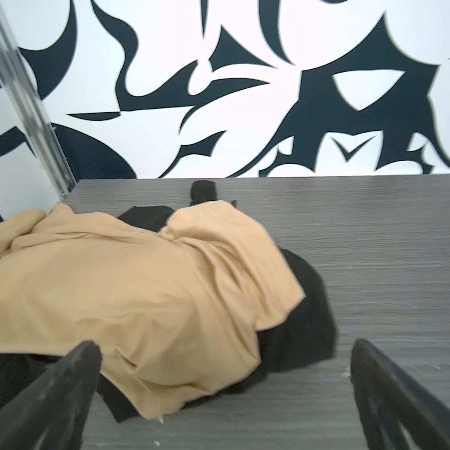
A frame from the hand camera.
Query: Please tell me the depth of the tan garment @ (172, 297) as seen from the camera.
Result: 232 millimeters
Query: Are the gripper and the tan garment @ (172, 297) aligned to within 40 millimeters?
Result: no
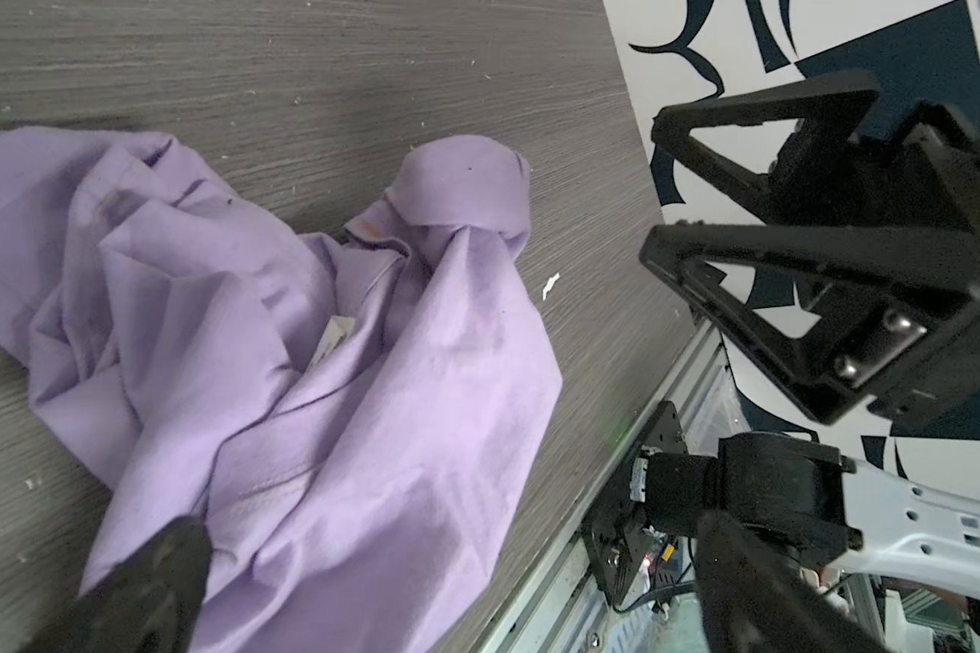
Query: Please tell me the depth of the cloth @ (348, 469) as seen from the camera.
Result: 173 millimeters
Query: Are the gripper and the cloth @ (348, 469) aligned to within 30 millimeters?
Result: no
